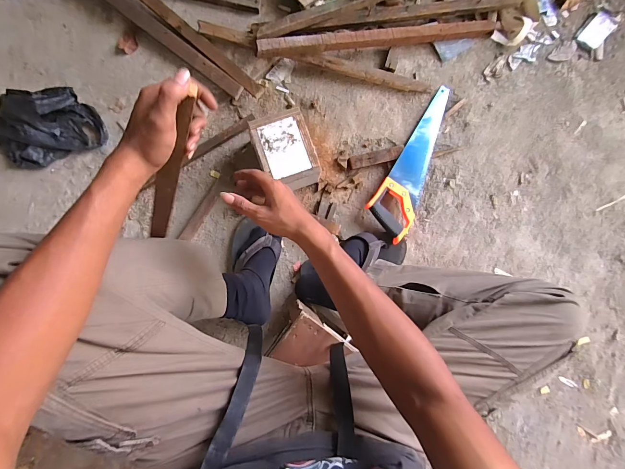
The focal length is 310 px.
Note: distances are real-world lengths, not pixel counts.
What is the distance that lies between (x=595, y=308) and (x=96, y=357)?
1.114 m

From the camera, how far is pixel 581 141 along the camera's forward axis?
0.869 meters

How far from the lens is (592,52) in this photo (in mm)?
871

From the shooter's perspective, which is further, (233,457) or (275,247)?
(275,247)

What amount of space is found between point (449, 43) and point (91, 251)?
0.952m

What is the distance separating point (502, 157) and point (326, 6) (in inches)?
23.48

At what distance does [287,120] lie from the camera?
2.253ft

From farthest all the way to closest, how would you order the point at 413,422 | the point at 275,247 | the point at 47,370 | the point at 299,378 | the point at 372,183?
the point at 372,183 > the point at 275,247 > the point at 299,378 > the point at 413,422 > the point at 47,370

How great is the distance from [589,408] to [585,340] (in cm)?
16.9

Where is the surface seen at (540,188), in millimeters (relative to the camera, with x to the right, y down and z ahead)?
(622, -125, 851)

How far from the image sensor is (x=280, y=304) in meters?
0.759

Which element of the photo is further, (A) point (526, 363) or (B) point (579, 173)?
(B) point (579, 173)

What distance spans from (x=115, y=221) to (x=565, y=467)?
1148mm

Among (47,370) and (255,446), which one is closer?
(47,370)

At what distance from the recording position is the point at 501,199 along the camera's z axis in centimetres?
83.8

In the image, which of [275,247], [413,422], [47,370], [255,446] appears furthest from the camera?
[275,247]

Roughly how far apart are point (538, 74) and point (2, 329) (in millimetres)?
1180

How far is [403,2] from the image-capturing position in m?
0.820

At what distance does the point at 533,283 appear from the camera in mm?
517

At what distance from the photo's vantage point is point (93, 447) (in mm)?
338

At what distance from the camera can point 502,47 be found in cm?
85.3

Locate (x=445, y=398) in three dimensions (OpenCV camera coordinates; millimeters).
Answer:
(133, 163, 316)

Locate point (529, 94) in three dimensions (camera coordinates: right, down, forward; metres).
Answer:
(0.594, -0.384, 0.852)
